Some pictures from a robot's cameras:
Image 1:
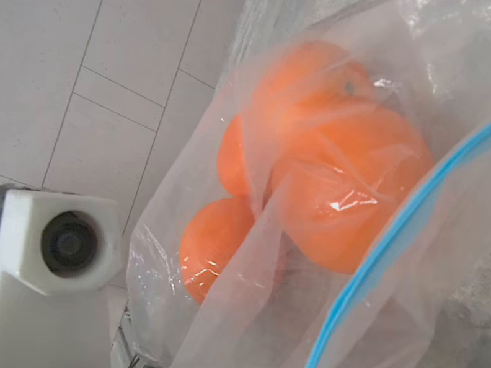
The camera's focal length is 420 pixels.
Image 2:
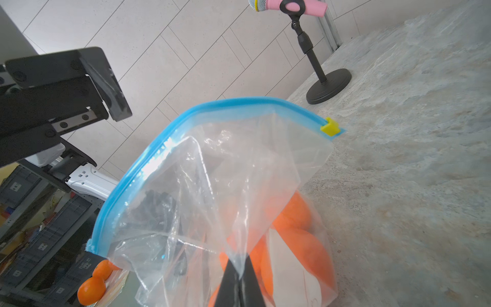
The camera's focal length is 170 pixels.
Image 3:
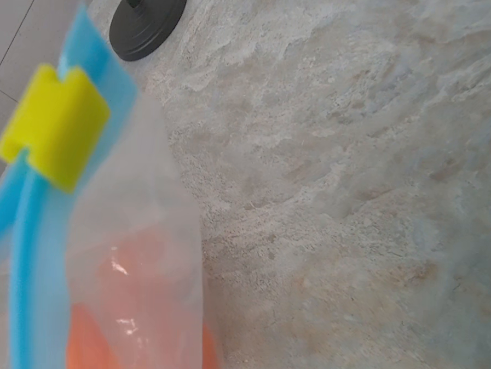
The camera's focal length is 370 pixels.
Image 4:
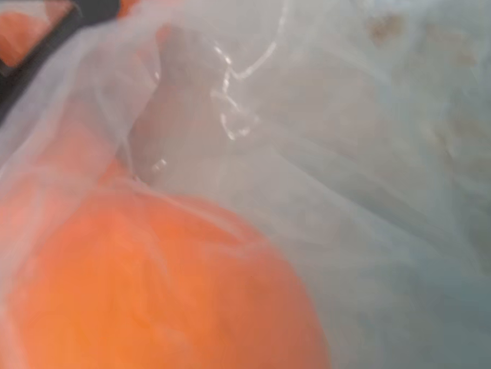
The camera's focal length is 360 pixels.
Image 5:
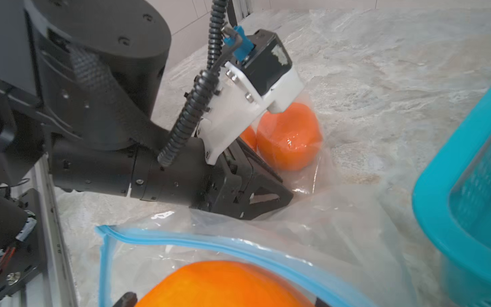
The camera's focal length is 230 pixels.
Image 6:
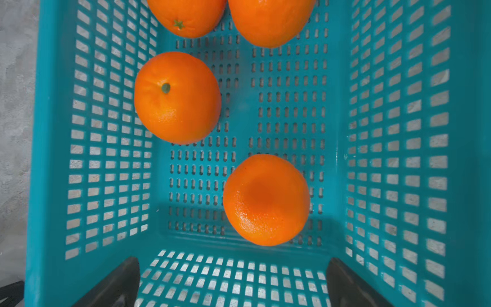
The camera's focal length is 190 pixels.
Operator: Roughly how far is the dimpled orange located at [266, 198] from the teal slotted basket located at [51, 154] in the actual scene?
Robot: approx. 15.4 cm
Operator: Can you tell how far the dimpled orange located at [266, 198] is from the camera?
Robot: approx. 14.5 cm
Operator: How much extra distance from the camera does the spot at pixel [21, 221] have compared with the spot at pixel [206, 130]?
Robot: approx. 7.0 cm
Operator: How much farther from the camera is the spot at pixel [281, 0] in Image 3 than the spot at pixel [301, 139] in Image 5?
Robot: 14.4 cm
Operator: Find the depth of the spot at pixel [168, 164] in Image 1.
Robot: approx. 72.3 cm
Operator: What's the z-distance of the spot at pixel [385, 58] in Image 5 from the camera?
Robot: approx. 41.1 cm
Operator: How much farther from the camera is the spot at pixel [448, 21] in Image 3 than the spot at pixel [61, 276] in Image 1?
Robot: 14.6 cm
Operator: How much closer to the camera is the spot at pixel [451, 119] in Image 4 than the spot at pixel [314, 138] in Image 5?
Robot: 7.9 cm
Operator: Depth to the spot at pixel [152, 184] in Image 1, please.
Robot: approx. 71.6 cm
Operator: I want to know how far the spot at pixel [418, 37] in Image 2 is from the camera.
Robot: approx. 37.2 cm
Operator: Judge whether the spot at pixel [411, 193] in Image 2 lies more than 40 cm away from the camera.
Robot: nope
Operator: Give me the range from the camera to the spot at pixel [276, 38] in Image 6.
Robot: approx. 16.6 cm
